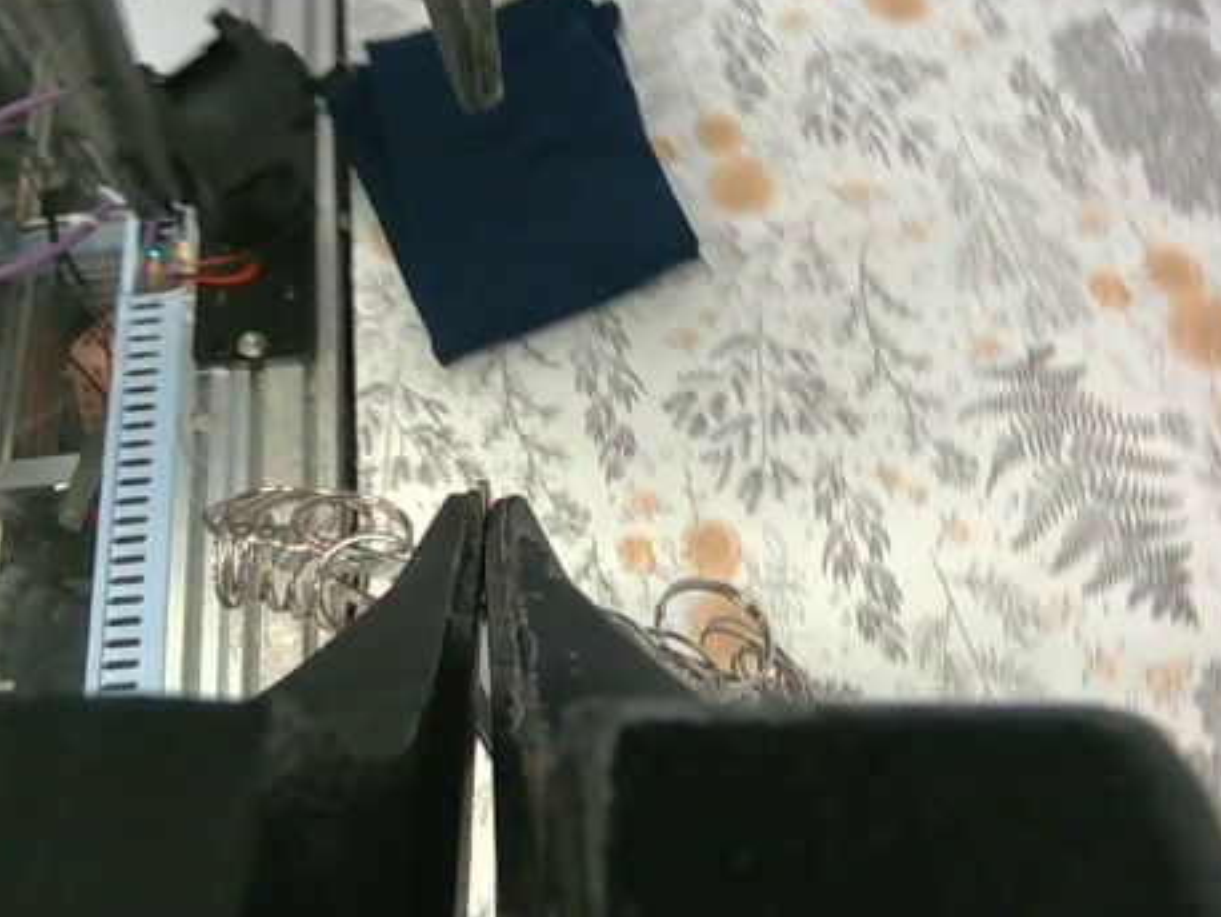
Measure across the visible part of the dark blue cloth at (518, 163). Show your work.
Actual size ≈ 16.4 cm
Endpoints: (377, 215), (642, 118)
Size in the image = sqrt((642 - 377)^2 + (215 - 118)^2) = 282 px
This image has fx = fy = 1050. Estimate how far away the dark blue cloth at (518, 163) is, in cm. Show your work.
Distance from the camera = focal length * actual size / size in the image = 1050 * 16.4 / 282 = 61.1 cm
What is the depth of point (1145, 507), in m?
0.52
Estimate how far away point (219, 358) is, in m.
0.59
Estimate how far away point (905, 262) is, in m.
0.59
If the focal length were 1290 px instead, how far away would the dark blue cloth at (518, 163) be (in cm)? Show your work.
Distance from the camera = focal length * actual size / size in the image = 1290 * 16.4 / 282 = 75.0 cm
